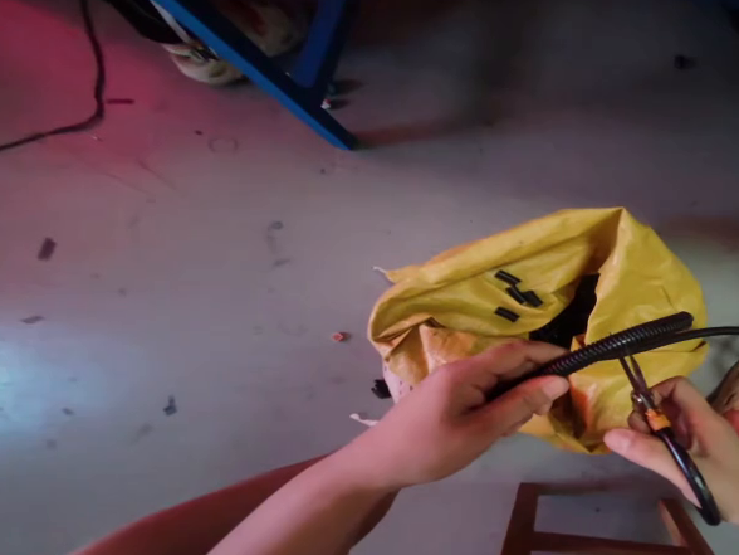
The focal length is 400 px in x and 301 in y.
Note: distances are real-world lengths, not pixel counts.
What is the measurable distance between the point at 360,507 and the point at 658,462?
161 millimetres

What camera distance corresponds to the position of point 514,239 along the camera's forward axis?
0.51m

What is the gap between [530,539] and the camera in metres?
0.45

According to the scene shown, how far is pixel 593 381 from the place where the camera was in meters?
0.45

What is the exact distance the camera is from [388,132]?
32.16 inches

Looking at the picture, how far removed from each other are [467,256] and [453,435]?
36.8 centimetres

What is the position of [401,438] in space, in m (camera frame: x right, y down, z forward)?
(0.009, 0.107, 0.216)

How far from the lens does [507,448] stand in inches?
24.60

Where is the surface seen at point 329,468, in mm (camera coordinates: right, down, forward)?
(-23, 127, 230)

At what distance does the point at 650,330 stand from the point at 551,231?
30.6cm

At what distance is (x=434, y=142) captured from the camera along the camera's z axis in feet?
2.56

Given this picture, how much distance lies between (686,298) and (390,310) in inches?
16.57

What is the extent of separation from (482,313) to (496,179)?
0.33 meters

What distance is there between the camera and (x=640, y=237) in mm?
433

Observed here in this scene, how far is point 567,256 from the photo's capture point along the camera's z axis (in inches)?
22.01

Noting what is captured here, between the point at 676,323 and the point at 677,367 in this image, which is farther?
the point at 677,367

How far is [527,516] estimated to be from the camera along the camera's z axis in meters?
0.51

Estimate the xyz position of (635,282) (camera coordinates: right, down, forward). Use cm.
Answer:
(30.9, -0.6, 45.2)

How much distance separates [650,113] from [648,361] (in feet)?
1.95
